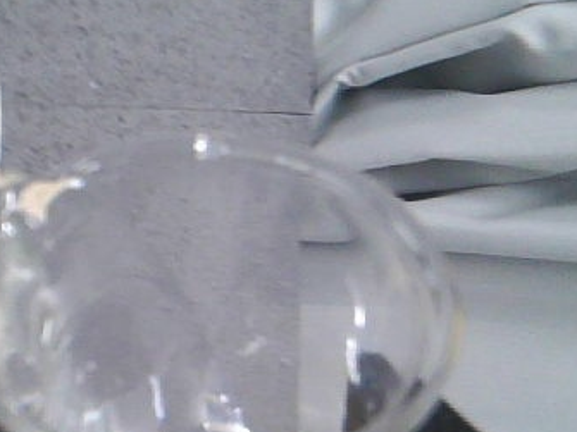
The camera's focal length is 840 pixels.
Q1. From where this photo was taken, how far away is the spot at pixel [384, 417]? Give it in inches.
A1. 4.0 inches

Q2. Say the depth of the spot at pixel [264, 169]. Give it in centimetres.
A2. 12.0 centimetres

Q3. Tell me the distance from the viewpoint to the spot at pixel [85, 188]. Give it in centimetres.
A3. 9.6 centimetres

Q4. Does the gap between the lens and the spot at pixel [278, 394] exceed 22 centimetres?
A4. Nope

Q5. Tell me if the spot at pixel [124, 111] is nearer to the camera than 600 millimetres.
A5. Yep

